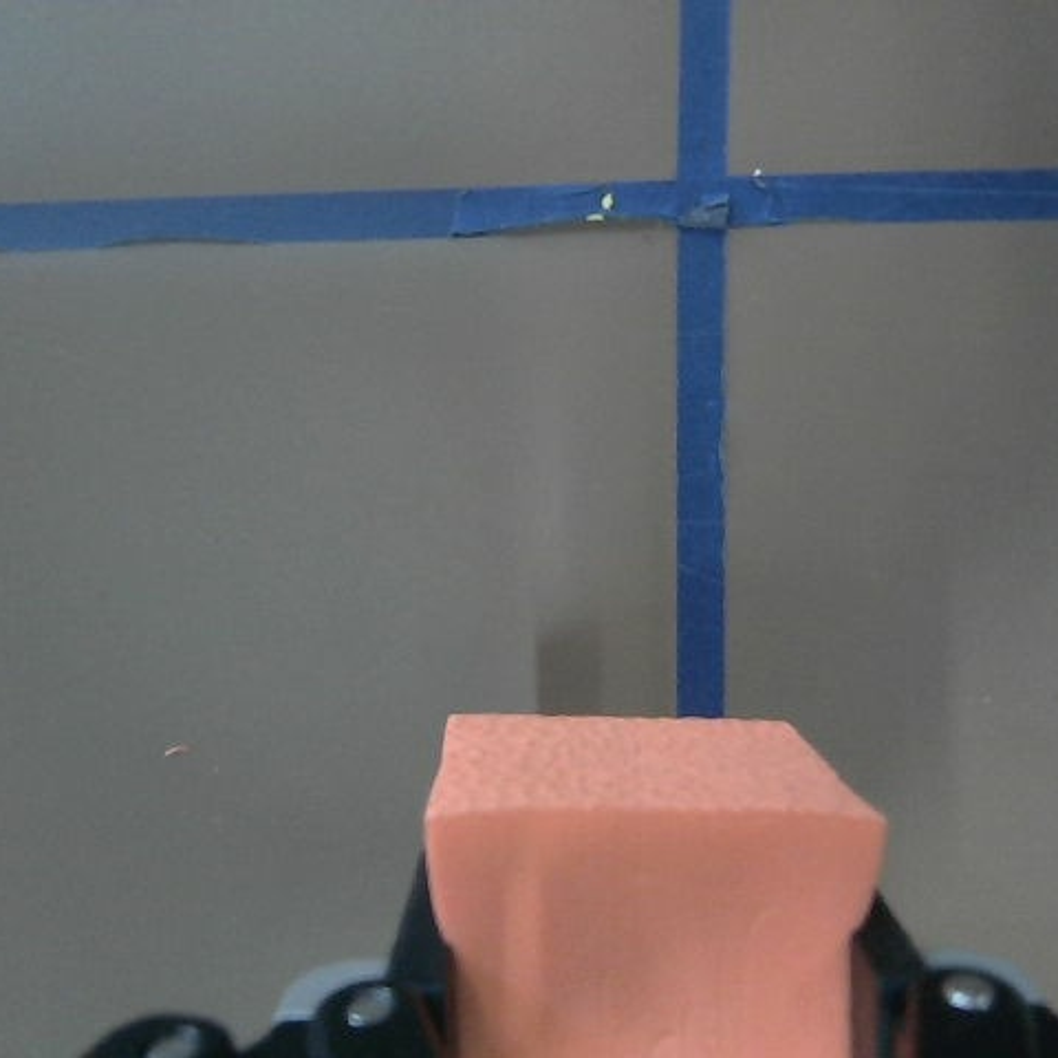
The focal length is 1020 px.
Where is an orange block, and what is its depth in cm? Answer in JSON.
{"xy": [653, 887], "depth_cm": 11.9}
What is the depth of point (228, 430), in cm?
21.4
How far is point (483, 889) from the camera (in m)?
0.121
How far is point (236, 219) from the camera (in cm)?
21.0
